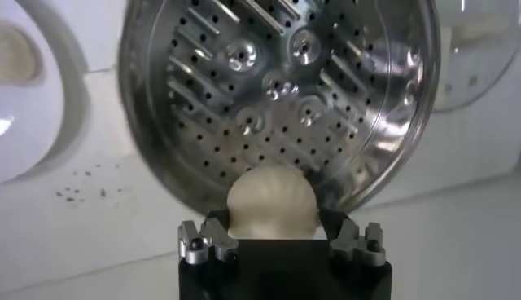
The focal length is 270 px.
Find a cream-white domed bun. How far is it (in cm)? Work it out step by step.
Position in the image: (19, 59)
Endpoints: (19, 29), (19, 84)
Apparent size = 84 - 29 = 55 px
Actual size ≈ 7.2 cm
Depth = focal length × actual size / apparent size = 270 × 7.2 / 55 = 35.3 cm
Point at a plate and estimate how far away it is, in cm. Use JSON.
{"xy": [31, 102], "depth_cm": 39.3}
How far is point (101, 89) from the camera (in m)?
0.23
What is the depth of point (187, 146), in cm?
31.3
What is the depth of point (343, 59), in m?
0.31
